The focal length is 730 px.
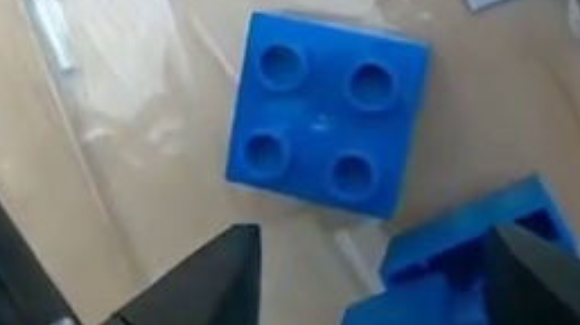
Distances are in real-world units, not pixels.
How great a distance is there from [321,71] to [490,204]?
0.043 m

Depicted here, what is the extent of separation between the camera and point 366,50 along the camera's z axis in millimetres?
126

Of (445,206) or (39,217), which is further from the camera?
(39,217)

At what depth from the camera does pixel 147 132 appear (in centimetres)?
16.4

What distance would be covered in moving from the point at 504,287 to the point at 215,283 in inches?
1.48

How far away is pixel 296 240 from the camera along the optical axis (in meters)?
0.161

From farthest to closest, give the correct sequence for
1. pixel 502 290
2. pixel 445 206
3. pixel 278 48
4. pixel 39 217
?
pixel 39 217 > pixel 445 206 > pixel 278 48 > pixel 502 290

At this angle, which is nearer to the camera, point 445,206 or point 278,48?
point 278,48

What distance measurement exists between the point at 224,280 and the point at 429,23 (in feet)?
0.264

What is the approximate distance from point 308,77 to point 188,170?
4.6cm

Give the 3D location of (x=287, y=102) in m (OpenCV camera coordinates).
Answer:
(0.000, -0.011, 0.132)

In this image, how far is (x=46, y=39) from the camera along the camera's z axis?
0.165 meters

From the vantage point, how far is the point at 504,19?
14.0cm

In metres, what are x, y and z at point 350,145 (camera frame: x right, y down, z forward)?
(0.011, -0.003, 0.130)

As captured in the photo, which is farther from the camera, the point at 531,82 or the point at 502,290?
the point at 531,82

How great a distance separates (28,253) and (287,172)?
0.080m

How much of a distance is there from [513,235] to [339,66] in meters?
0.045

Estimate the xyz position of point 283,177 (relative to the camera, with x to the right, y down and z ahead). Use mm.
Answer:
(-1, 2, 133)

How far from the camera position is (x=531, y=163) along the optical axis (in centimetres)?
14.5

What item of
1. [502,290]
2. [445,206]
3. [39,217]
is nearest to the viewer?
[502,290]

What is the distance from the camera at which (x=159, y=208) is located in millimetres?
168

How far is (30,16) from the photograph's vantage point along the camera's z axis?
0.540 ft

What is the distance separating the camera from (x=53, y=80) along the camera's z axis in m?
0.167
